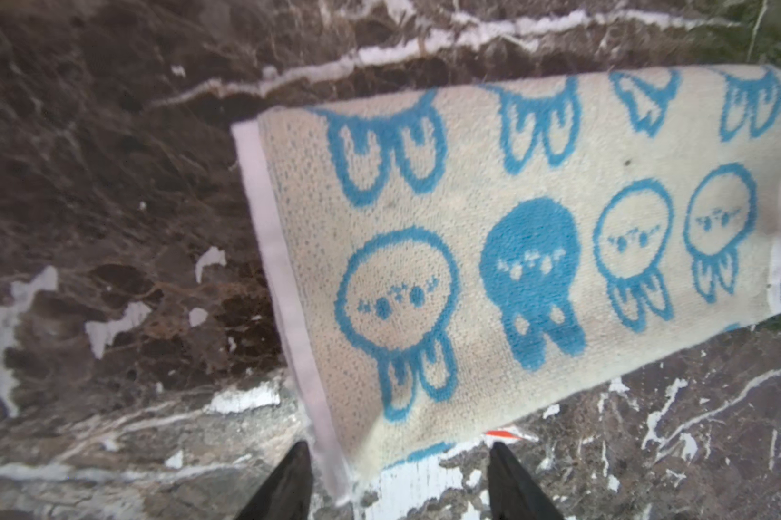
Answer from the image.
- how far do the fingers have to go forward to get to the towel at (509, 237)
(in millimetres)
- 57 millimetres.
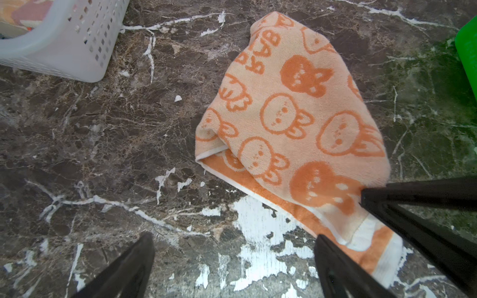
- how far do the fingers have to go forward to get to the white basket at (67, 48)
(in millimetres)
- 118 millimetres.
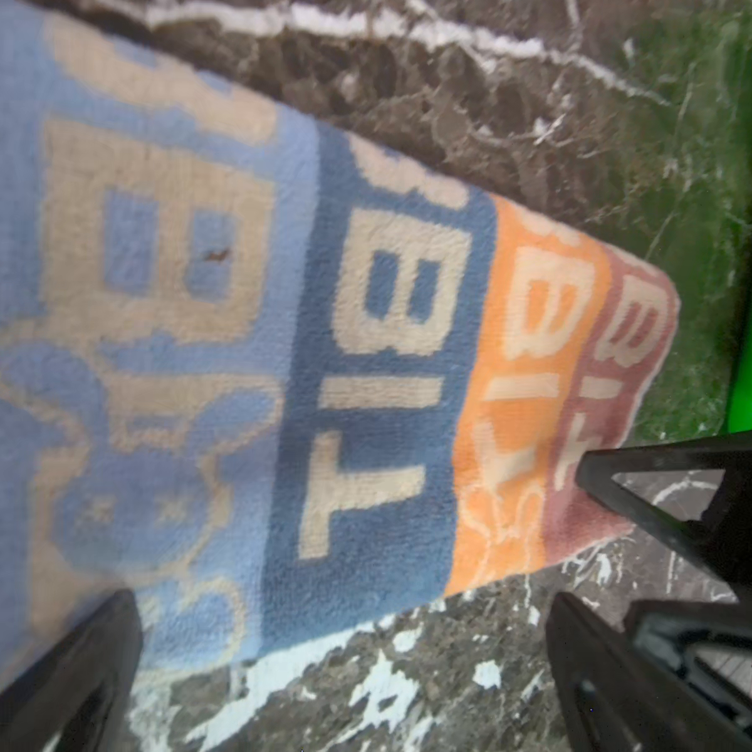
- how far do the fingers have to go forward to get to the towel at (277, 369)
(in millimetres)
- 39 millimetres.
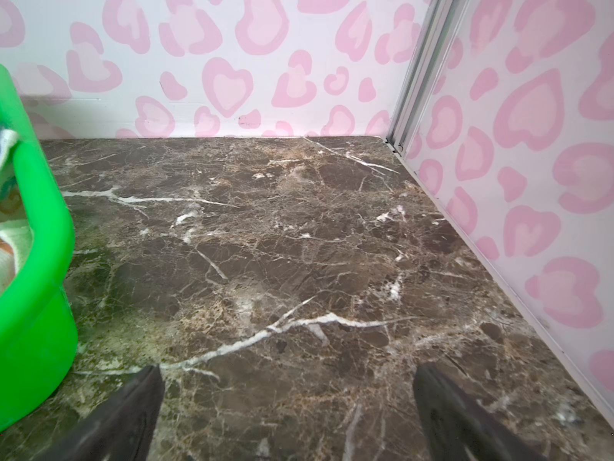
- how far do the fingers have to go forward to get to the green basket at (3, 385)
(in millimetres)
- 17 millimetres.
